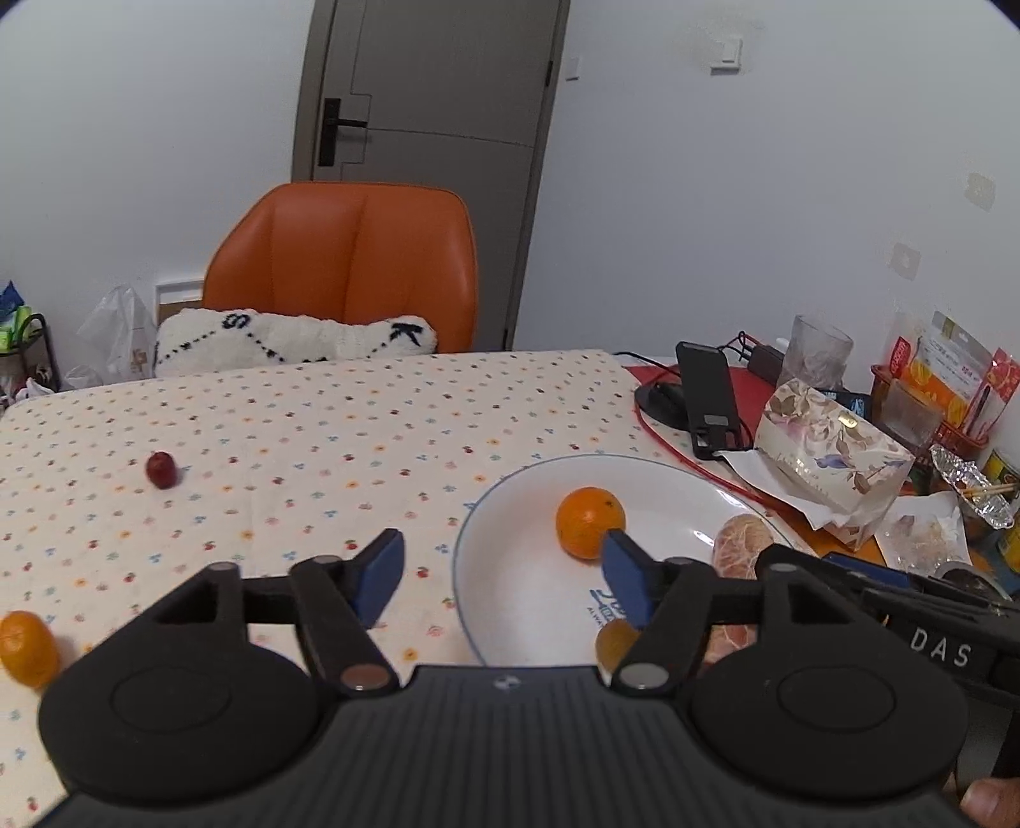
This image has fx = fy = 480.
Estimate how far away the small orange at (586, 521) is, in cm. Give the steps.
Real size ~ 4.1 cm
Opposite edges: (562, 547), (612, 494)
Size in the image = sqrt((612 - 562)**2 + (547 - 494)**2) = 73 px
Distance = focal length * real size / size in the image = 480 * 4.1 / 73 = 27.0 cm
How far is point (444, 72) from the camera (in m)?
1.242
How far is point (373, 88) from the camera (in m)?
1.193
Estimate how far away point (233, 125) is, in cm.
108.3
